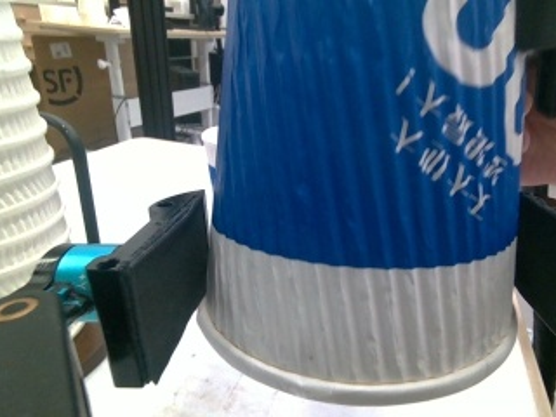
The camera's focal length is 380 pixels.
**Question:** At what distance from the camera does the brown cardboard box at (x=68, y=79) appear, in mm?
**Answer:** 2139

